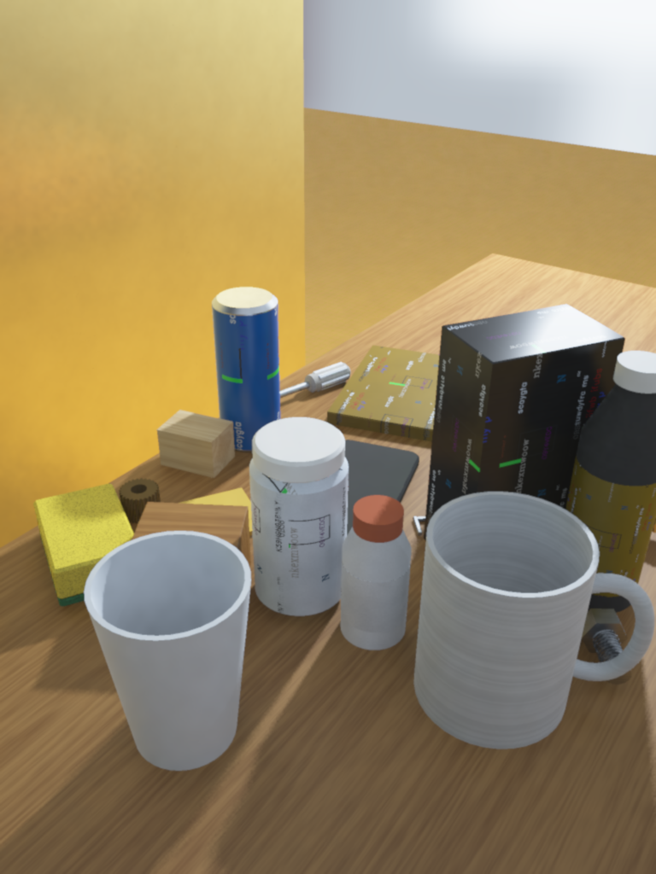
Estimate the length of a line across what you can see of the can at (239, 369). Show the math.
True size ≈ 5.1 cm
Edges: (216, 371), (278, 367)
Size in the image = √((278 - 216)² + (371 - 367)²) = 62 px
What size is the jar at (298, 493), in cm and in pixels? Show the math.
True size ≈ 12.8 cm
Edges: (298, 417), (298, 615)
Size in the image = 615 - 417 = 198 px
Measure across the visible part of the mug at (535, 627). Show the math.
True size ≈ 13.5 cm
Edges: (525, 745), (547, 501)
Size in the image = √((547 - 525)² + (745 - 501)²) = 245 px
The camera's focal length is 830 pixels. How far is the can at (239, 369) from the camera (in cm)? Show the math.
Depth = focal length × true size / size in the image = 830 × 5.1 / 62 = 68.3 cm
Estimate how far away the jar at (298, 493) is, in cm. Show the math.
Depth = focal length × true size / size in the image = 830 × 12.8 / 198 = 53.7 cm
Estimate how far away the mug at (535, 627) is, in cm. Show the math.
Depth = focal length × true size / size in the image = 830 × 13.5 / 245 = 45.7 cm
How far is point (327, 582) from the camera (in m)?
0.531
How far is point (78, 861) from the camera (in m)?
0.400
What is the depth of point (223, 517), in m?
0.553
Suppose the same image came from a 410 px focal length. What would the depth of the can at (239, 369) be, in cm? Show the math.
Depth = focal length × true size / size in the image = 410 × 5.1 / 62 = 33.7 cm
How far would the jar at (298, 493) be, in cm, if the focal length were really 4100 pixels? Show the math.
Depth = focal length × true size / size in the image = 4100 × 12.8 / 198 = 265.1 cm
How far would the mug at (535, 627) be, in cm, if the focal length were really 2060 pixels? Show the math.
Depth = focal length × true size / size in the image = 2060 × 13.5 / 245 = 113.5 cm
